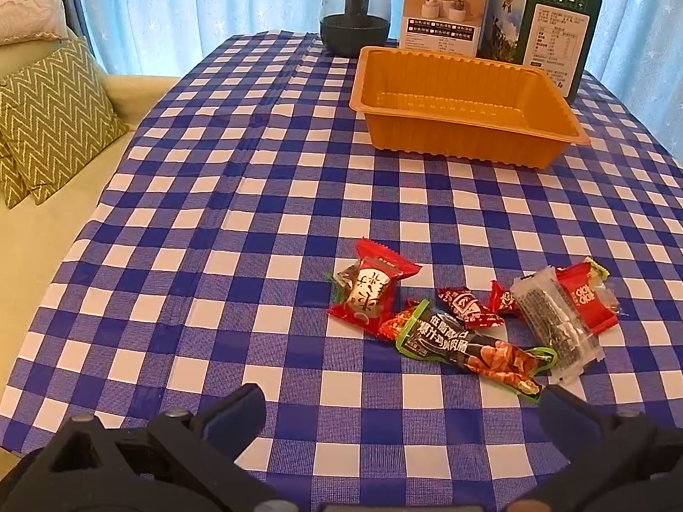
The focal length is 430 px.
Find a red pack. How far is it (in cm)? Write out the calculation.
Location: (364, 289)
Edges: (346, 320), (391, 250)
Size in the image = √((391 − 346)² + (320 − 250)²) = 83 px
True size ≈ 6.3 cm
Depth = focal length × true size / size in the image = 430 × 6.3 / 83 = 32.6 cm
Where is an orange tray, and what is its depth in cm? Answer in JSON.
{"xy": [508, 97], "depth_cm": 58.9}
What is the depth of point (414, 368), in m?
0.309
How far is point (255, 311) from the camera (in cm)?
32.5
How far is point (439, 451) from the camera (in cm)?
26.6
